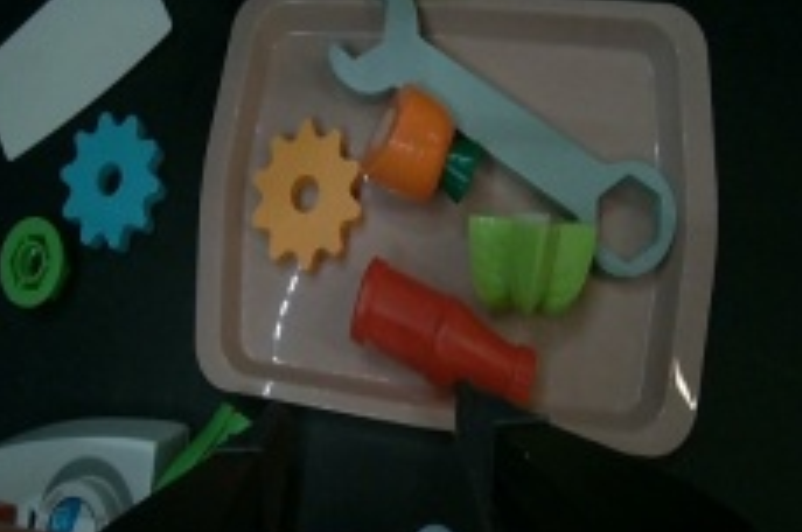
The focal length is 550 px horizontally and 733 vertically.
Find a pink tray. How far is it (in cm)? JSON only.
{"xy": [621, 372], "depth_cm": 23.9}
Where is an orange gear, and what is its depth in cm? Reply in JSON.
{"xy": [302, 225], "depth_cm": 26.1}
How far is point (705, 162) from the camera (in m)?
0.232
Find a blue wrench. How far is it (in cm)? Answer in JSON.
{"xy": [534, 148], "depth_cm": 24.4}
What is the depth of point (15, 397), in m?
0.282
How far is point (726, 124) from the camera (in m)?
0.245
